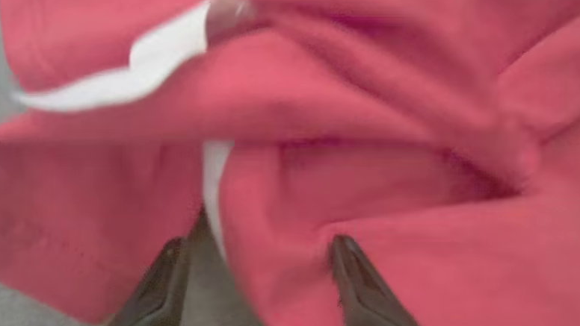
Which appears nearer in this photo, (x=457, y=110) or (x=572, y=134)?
(x=457, y=110)

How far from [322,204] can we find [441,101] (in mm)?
46

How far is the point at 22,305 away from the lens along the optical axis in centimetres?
10.2

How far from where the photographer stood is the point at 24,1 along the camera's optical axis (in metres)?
0.150

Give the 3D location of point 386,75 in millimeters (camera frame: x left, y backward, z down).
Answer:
(-27, -112, -25)

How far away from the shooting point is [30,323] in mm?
100

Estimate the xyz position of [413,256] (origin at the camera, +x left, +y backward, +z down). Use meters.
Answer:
(-0.035, -0.105, 0.027)

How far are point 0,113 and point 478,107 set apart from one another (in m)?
0.175

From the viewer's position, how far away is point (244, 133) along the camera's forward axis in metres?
0.098

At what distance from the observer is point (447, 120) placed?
0.116 m

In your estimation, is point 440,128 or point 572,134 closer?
point 440,128

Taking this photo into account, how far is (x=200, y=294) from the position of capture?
0.390ft

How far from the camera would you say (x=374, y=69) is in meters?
0.111

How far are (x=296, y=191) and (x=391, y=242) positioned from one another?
1.25 inches

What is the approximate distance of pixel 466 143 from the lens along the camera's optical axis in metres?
0.117

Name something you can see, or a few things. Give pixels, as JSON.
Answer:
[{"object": "jersey", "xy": [377, 156]}]

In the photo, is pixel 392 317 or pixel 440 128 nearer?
pixel 392 317
